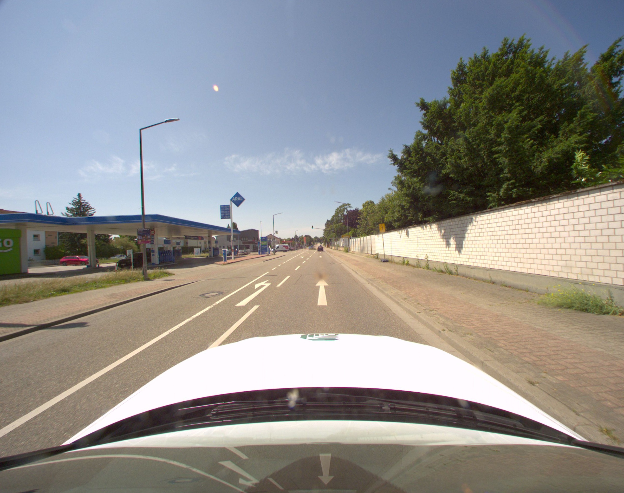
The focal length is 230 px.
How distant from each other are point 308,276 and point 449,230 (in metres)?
6.62

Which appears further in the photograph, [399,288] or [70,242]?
[70,242]

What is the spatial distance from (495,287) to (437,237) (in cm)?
416

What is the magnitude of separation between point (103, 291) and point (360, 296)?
10.3 metres

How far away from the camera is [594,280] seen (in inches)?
178

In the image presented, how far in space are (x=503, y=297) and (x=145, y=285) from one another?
13594 mm

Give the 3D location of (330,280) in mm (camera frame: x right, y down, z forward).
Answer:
(613, 1509, 10122)

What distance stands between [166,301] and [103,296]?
10.4 ft

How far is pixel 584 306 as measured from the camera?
14.0 ft

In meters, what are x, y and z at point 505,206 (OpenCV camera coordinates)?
(5.30, -1.07, 6.56)

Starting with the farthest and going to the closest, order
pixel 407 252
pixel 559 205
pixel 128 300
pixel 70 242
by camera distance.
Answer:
pixel 70 242
pixel 407 252
pixel 128 300
pixel 559 205

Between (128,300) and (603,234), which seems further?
(128,300)

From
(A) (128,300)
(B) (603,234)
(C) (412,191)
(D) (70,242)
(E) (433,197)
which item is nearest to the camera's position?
(B) (603,234)

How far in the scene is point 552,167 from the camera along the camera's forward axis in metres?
6.61

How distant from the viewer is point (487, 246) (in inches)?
293

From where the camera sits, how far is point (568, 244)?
4.99 metres

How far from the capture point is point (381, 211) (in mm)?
20580

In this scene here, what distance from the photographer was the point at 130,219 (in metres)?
22.0

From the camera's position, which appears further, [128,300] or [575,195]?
[128,300]

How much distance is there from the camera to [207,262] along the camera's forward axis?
30.8 meters

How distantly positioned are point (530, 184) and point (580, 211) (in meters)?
3.61

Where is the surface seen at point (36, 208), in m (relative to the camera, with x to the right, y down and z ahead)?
(-24.30, -3.15, 20.29)

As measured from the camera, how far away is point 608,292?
14.2 feet
